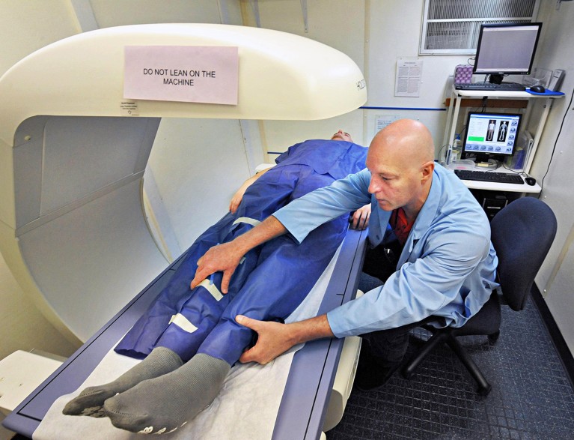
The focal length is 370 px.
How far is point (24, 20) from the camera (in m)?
1.250
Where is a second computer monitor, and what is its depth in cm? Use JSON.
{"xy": [491, 136], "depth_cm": 230.3}
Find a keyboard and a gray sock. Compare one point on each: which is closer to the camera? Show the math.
Keyboard: at (492, 87), depth ≈ 211.7 cm
Gray sock: at (169, 396), depth ≈ 88.2 cm
Depths: 88.2 < 211.7
Answer: gray sock
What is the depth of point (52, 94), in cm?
81.6
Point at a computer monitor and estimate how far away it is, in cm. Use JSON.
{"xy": [506, 49], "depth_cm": 210.9}
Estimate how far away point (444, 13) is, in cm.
228.1
